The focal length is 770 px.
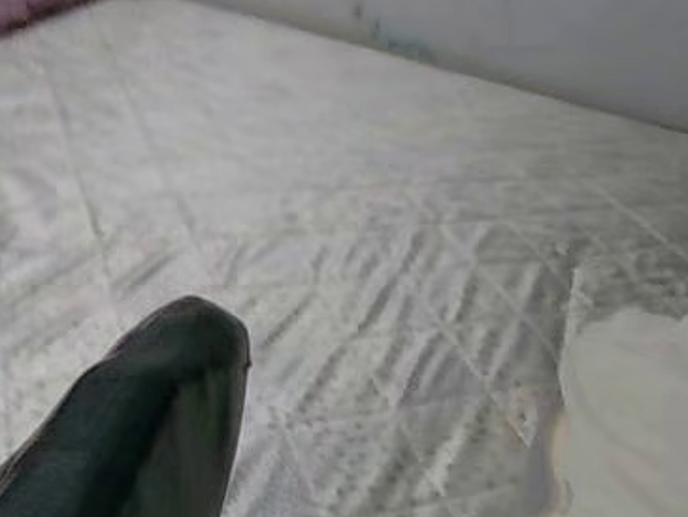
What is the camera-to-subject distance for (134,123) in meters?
1.088

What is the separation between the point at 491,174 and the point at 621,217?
0.617ft

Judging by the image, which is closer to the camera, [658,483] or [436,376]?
[658,483]

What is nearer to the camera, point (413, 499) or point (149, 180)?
point (413, 499)

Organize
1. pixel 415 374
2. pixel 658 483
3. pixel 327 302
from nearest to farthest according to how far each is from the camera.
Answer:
pixel 658 483, pixel 415 374, pixel 327 302

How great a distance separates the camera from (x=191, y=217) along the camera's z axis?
894mm

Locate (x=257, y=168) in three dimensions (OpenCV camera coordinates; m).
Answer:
(-0.109, -0.113, 1.014)

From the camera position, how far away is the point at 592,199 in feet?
3.412

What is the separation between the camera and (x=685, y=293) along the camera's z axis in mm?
861

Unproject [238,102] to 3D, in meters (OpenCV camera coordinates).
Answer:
(-0.155, -0.230, 1.189)

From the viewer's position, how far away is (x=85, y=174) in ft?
3.138

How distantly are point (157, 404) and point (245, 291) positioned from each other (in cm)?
71.7

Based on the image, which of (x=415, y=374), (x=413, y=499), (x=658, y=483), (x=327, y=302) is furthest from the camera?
(x=327, y=302)

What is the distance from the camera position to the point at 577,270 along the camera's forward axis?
0.882 m

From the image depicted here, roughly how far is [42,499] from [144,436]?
0.033ft

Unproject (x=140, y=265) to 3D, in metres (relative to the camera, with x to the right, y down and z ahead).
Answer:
(-0.204, 0.008, 0.806)

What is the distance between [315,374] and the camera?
27.15 inches

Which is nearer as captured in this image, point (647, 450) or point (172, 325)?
point (172, 325)

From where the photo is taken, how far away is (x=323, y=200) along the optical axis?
95.9 centimetres

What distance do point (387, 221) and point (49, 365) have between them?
418 millimetres

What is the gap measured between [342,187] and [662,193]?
46.4cm

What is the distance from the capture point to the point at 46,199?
902mm

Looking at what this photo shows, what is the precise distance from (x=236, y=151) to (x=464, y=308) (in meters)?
0.412
